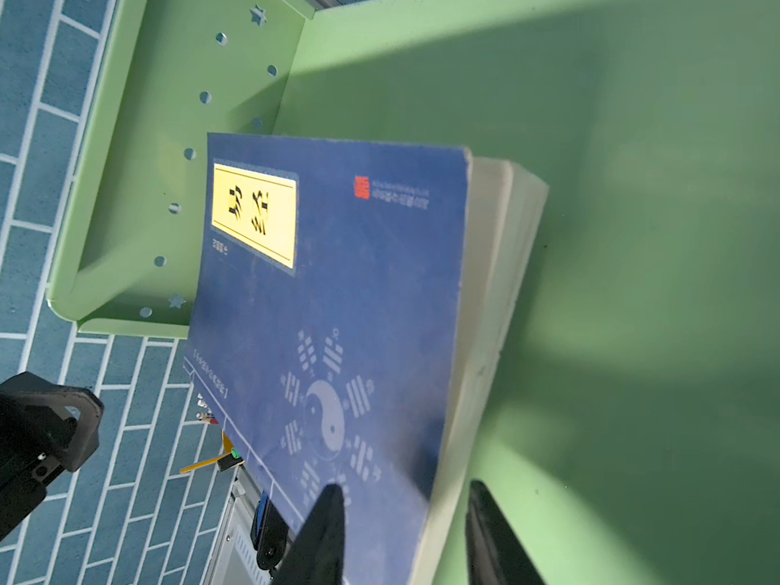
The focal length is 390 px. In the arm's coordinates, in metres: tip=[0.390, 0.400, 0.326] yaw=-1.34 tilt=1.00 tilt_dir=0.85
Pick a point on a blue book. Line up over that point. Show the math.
Blue book: at (328, 349)
Where the gripper would land: (406, 498)
Offset right in the picture ≈ -0.029 m
Offset up in the picture ≈ 0.038 m
Picture right, in the arm's axes = (cos(yaw), sin(yaw)) = (cos(-1.34), sin(-1.34)) = (0.229, -0.973)
Picture up, in the arm's axes = (-sin(yaw), cos(yaw)) = (0.973, 0.229)
Move = offset right × picture right + offset up × picture up = -0.029 × (0.229, -0.973) + 0.038 × (0.973, 0.229) = (0.030, 0.037) m
New position = tip + move = (0.390, 0.400) + (0.030, 0.037) = (0.420, 0.437) m
Length of the move = √(0.030² + 0.037²) = 0.048 m
Lined up already (within 0.02 m)? 0.048 ≥ 0.02, so no
